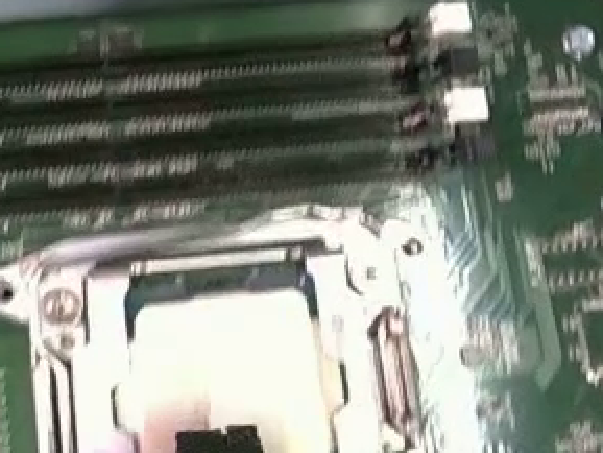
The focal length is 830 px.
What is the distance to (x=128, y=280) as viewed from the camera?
18.0cm

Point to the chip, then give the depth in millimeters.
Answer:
(220, 353), 181 millimeters

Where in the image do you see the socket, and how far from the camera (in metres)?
(57,408), 0.176 metres

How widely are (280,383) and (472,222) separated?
0.061m

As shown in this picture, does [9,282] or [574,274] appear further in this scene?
[574,274]

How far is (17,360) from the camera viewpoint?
179 millimetres

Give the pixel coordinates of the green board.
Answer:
(595, 259)

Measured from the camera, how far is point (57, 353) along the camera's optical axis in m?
0.178

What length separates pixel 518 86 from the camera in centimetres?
21.3

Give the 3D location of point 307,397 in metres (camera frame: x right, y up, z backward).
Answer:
(0.001, -0.036, -0.184)

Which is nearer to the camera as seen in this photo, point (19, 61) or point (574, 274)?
point (19, 61)

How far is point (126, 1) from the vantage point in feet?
0.617

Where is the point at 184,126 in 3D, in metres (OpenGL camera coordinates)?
(-0.027, 0.023, -0.192)

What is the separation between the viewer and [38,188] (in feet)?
0.601

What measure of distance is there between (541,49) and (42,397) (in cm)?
14.7

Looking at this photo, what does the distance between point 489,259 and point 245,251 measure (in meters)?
0.059

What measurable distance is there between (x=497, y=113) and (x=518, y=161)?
13 millimetres

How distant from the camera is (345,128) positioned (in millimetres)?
199

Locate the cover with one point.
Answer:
(107, 351)

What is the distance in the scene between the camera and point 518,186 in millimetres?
209
